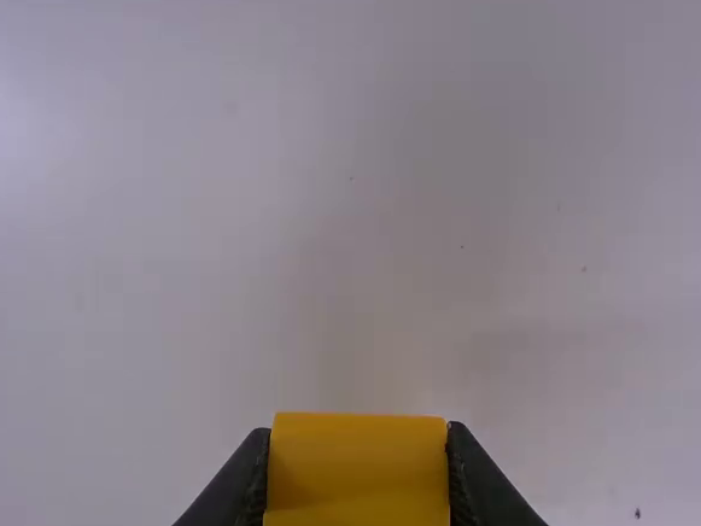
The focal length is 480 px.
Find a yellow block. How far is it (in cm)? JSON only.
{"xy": [358, 481], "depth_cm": 8.3}
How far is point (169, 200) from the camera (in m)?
0.122
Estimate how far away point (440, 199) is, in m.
0.118
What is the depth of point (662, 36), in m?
0.105
